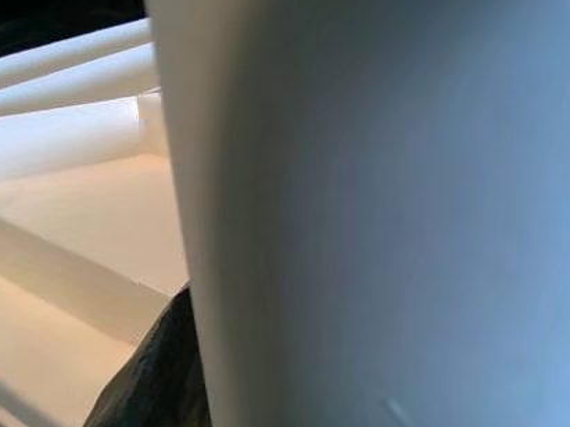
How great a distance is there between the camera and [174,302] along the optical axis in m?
0.075

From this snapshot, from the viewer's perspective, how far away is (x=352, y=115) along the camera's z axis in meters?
0.046

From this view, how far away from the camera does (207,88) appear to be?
0.051 meters

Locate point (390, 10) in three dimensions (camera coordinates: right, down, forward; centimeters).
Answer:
(0.8, -1.5, 4.2)

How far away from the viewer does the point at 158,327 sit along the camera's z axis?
72mm

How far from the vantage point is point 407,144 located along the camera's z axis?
4.6 centimetres

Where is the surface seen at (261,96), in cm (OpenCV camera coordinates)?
(-0.2, -1.0, 4.8)

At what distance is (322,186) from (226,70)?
13mm

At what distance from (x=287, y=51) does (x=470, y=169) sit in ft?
0.059

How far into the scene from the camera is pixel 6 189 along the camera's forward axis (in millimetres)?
255

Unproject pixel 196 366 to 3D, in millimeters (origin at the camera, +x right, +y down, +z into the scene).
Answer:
(-10, 18, 65)

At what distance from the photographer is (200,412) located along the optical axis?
6.1 cm

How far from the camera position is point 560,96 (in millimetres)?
43

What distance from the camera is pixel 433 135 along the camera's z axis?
0.148 ft
